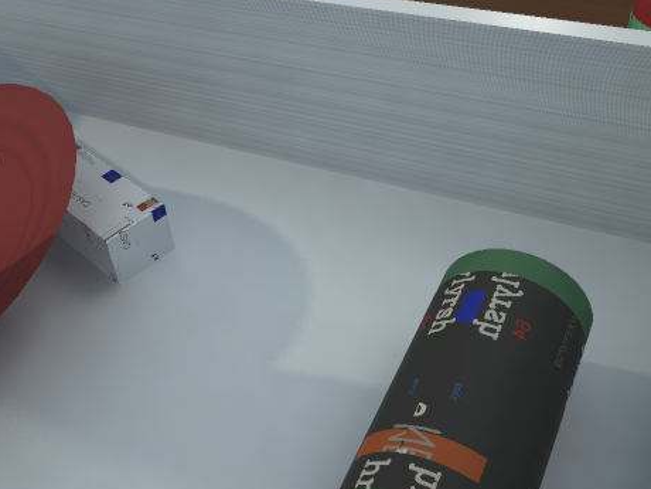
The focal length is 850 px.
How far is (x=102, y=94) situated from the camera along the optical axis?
0.585m

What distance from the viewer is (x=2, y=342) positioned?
1.486 ft

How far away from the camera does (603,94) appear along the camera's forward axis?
0.433 metres

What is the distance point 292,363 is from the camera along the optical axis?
0.433 metres

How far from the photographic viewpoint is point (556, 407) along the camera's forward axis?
35.0 centimetres

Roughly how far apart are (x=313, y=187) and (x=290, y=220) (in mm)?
32

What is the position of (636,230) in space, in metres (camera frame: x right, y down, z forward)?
(0.167, -0.007, 0.480)

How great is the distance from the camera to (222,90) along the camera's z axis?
535mm

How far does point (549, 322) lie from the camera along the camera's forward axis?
14.28 inches

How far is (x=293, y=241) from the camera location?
49.8 centimetres

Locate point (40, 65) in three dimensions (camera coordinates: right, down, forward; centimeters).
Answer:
(-20.4, -12.8, 59.2)

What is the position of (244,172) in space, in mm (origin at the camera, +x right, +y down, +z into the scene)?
(-53, -47, 548)

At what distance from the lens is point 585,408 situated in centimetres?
40.6
